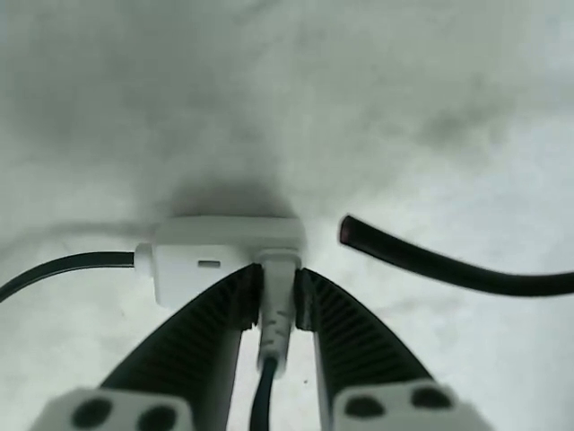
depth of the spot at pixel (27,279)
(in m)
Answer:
0.15 meters
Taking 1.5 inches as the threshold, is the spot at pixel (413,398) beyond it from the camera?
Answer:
yes
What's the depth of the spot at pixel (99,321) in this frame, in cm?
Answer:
16 centimeters
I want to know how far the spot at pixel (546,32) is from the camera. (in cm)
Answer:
12 centimeters
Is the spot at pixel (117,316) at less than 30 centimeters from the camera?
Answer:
yes
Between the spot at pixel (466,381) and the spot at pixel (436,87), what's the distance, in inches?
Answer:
5 inches
